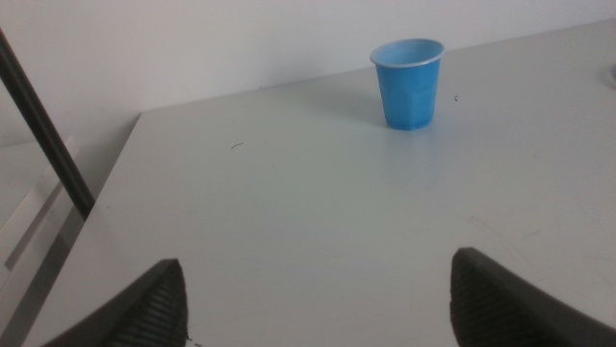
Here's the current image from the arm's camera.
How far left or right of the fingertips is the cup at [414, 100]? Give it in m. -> 0.104 to the right
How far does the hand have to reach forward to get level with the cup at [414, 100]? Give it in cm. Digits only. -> 33.5
